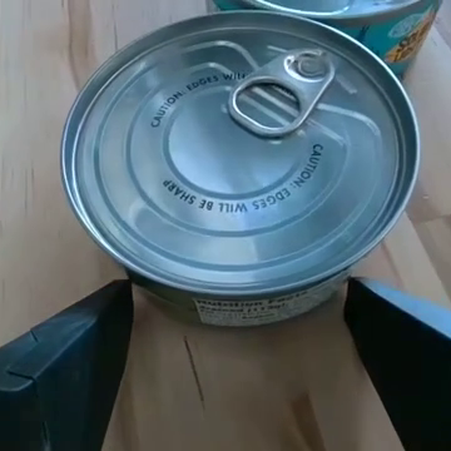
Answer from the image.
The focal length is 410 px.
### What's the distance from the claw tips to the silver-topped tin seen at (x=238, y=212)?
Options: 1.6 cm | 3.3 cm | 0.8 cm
3.3 cm

